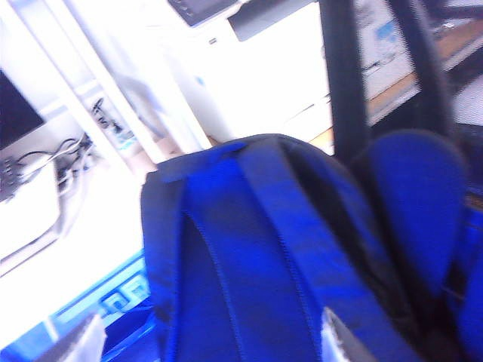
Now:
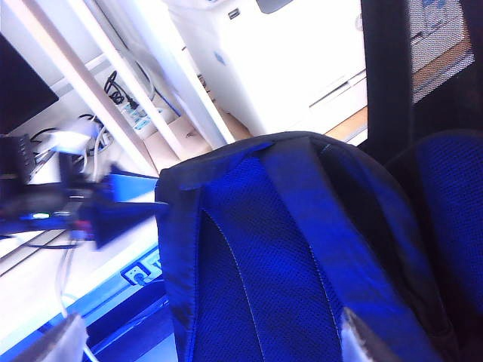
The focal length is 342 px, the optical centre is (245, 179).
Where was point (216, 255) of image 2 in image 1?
[197, 254]
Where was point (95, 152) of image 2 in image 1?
[80, 173]
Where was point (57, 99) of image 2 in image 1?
[44, 123]
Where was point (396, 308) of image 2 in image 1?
[359, 290]
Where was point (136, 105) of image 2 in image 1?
[121, 129]
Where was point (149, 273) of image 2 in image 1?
[128, 301]
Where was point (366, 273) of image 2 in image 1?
[330, 258]
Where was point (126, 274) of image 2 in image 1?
[105, 301]
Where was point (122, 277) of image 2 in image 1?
[101, 305]
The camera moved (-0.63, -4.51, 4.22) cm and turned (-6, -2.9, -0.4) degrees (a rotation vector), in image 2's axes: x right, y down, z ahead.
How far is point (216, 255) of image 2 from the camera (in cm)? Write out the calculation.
Match in image 1: (197, 254)
Lens distortion: small
Without the rotation = (197, 254) rotated by (6, 2.9, 0.4) degrees = (215, 217)
Parallax in y = 217 - 255 = -38 px
Pixels from centre = 217 - 179 = 38 px
Depth = (focal length * move down - pixels from centre * move ahead) / parallax = (342 * (-4.51) - 38 * 4.22) / (-38) = (-1542.42 - 160.36) / (-38) = -1702.78 / (-38) = 44.8 cm
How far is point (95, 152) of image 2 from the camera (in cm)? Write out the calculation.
Match in image 1: (80, 173)
Lens distortion: small
Without the rotation = (80, 173) rotated by (6, 2.9, 0.4) degrees = (100, 136)
Parallax in y = 136 - 152 = -16 px
Pixels from centre = 136 - 179 = -43 px
Depth = (focal length * move down - pixels from centre * move ahead) / parallax = (342 * (-4.51) - (-43) * 4.22) / (-16) = (-1542.42 - (-181.46)) / (-16) = -1360.96 / (-16) = 85.1 cm
